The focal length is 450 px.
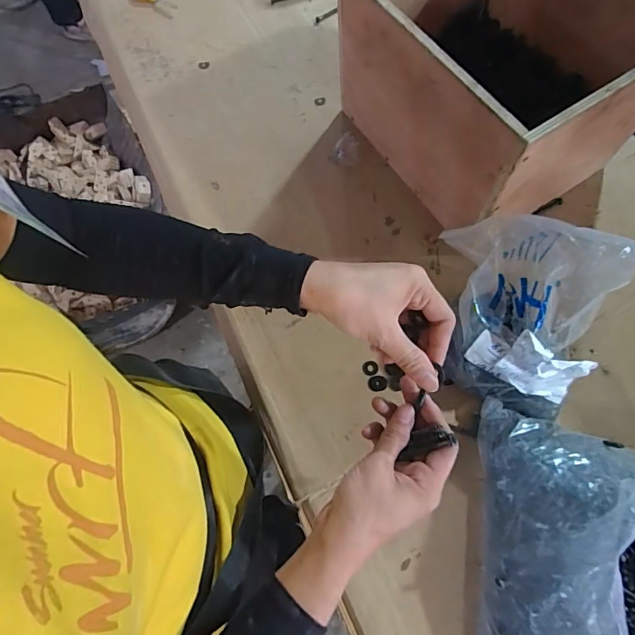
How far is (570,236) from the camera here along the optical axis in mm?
465

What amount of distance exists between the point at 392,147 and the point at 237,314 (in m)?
0.33

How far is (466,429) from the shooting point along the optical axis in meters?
0.55

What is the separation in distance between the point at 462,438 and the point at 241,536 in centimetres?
28.8

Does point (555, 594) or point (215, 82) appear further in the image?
point (215, 82)

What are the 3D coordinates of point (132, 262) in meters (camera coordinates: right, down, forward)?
(-0.146, -0.044, 0.352)

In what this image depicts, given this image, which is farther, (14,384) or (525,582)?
(525,582)

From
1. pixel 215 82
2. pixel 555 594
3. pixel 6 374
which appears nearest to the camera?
pixel 6 374

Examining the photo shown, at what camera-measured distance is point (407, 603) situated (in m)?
0.50

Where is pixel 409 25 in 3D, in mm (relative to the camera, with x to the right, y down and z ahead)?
(98, -310, 444)

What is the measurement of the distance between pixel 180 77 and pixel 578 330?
2.404 ft

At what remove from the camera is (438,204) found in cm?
60.7

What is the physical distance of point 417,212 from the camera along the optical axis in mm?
634

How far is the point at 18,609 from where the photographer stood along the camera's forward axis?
16.9cm

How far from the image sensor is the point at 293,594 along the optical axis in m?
0.33

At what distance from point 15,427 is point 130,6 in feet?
3.07

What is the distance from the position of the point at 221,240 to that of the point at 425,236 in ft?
1.20

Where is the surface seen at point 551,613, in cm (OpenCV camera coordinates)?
(20.9, 26.1, 42.7)

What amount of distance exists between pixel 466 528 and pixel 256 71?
0.75 m

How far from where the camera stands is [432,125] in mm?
507

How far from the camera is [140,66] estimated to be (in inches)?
30.21

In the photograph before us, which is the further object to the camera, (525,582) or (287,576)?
(525,582)

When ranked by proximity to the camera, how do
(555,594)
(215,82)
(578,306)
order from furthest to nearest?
1. (215,82)
2. (578,306)
3. (555,594)
